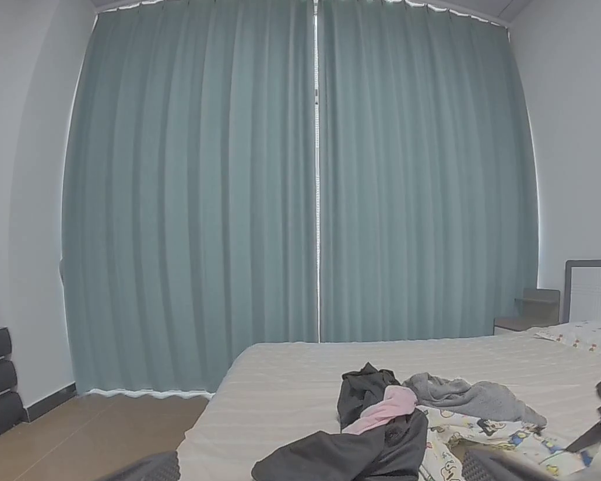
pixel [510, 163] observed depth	1916 millimeters
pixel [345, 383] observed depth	644 millimeters
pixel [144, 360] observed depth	1703 millimeters
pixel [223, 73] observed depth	1902 millimeters
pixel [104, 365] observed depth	1682 millimeters
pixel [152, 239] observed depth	1778 millimeters
